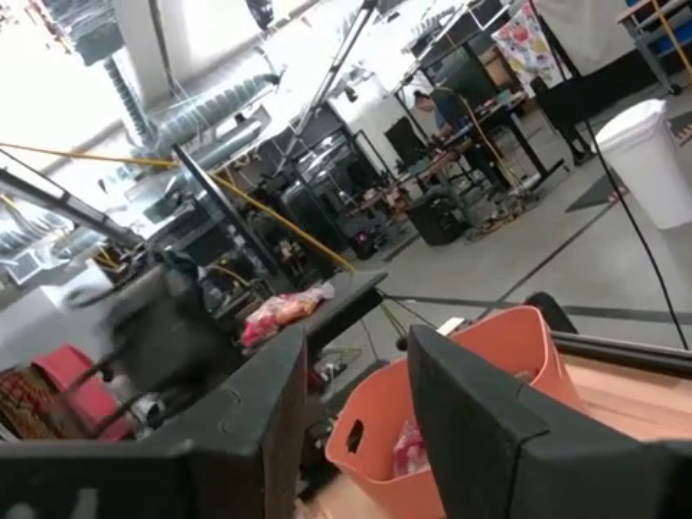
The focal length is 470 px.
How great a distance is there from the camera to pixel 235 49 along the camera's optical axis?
4393 mm

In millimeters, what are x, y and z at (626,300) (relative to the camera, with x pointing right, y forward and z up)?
(1292, 2223, -190)

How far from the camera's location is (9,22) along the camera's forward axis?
256.5cm

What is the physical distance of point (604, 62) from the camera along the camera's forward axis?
4.04 metres

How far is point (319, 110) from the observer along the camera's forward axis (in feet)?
17.08

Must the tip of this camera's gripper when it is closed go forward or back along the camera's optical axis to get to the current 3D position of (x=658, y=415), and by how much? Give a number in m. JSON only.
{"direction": "forward", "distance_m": 0.357}

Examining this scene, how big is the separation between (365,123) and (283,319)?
4.37 metres

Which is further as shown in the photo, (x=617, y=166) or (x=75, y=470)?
(x=617, y=166)

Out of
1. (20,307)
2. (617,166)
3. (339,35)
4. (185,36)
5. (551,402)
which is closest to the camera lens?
(551,402)

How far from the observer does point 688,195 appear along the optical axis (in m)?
2.41

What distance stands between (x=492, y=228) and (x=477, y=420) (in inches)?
179.96

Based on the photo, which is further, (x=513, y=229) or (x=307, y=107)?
(x=307, y=107)

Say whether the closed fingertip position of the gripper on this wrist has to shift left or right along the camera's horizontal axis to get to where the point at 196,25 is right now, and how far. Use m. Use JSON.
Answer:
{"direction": "left", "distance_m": 1.221}

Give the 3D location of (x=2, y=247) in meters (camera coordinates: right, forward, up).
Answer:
(-2.879, 3.702, 0.103)

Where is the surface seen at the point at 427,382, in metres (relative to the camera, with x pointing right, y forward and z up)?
(0.016, 0.093, -0.024)

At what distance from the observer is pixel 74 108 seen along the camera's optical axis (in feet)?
11.47

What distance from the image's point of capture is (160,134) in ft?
13.72

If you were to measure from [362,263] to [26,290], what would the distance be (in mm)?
3523

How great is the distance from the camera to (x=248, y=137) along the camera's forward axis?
502.5cm

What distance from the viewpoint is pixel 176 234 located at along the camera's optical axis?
4.92 meters

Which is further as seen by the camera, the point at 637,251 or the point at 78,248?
the point at 78,248

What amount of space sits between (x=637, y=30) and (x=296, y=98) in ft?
10.21

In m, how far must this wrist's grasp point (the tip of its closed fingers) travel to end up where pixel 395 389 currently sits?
0.58

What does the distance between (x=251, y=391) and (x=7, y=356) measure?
5.27 metres

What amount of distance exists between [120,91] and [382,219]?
301.1 cm

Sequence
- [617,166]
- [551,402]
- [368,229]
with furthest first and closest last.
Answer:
[368,229]
[617,166]
[551,402]

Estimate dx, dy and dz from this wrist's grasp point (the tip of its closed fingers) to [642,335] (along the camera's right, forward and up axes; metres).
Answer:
(1.189, 1.834, -0.287)
